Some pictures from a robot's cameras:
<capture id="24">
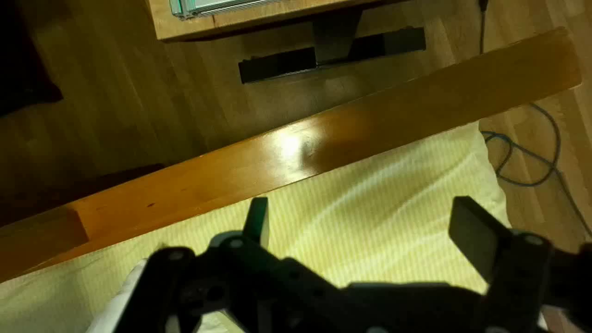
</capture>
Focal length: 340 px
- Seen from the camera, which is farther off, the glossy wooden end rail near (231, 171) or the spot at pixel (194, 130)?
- the spot at pixel (194, 130)
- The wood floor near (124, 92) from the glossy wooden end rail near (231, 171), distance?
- 106.0 centimeters
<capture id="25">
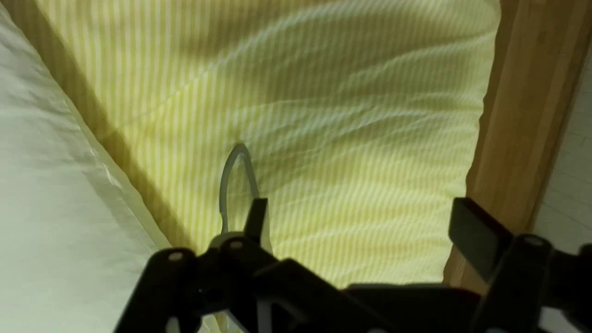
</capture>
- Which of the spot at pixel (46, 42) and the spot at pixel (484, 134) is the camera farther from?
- the spot at pixel (484, 134)
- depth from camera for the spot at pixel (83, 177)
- 24.8 centimeters
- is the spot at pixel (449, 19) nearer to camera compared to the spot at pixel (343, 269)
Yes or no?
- yes
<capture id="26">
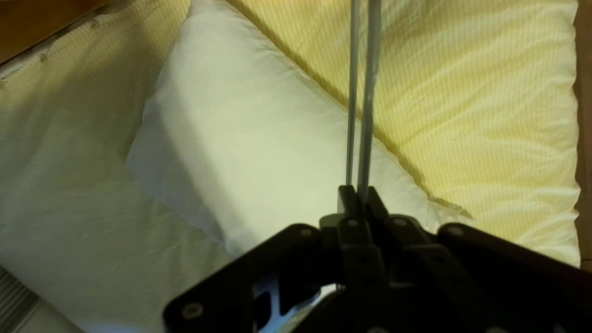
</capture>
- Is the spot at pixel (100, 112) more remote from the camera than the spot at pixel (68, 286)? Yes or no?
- no
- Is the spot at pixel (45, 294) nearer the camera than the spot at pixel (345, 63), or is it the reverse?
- the spot at pixel (345, 63)
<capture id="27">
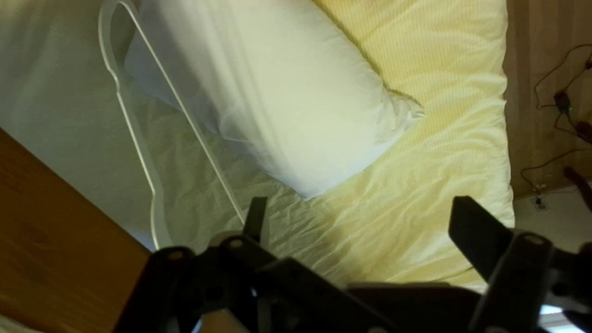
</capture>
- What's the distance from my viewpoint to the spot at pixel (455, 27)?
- 75.2 centimeters
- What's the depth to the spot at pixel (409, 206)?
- 118.1 centimeters
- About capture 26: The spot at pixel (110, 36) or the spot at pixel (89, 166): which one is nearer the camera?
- the spot at pixel (110, 36)
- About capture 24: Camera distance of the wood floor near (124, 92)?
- 124.7 centimeters
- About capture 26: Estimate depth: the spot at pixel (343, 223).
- 12.8 centimeters
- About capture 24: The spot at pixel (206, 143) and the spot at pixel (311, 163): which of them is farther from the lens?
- the spot at pixel (206, 143)
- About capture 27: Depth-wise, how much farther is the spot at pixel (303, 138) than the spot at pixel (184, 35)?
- 14.0 centimeters
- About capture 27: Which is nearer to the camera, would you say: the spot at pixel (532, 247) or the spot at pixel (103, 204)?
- the spot at pixel (532, 247)
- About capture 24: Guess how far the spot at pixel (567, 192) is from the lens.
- 118.9 centimeters
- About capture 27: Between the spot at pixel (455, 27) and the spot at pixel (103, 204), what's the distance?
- 121.1 centimeters
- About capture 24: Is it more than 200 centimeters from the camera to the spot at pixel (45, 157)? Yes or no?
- no
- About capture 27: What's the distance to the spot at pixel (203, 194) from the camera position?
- 117.6 centimeters
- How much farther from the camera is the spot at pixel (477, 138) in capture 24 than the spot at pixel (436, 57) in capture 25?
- 13.8 centimeters
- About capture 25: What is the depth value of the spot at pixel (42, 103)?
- 23.2 centimeters
